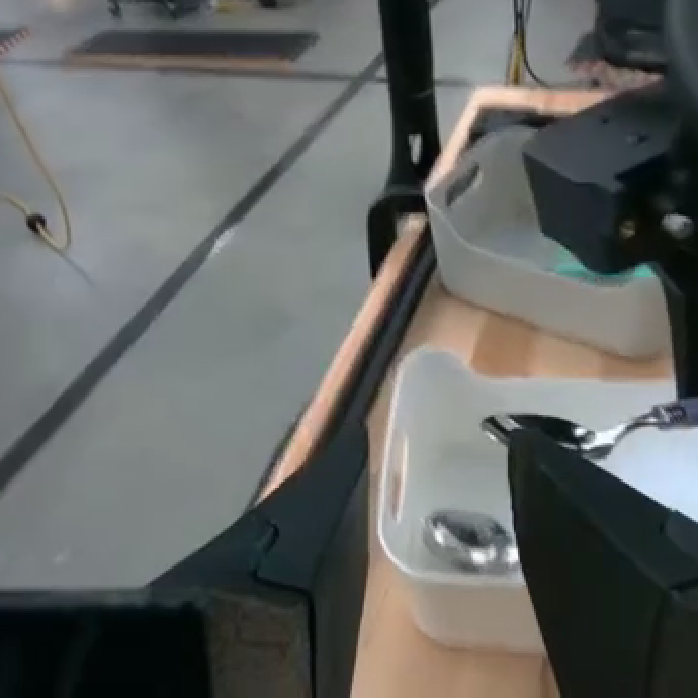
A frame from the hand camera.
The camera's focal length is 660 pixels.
- My fingers vs the white bin seen at (539, 478): how far apart, left to right?
- Right: 1.1 centimetres.
- How far away does the white bin seen at (539, 478) sit from the point where this was shot?
- 8.9 centimetres.
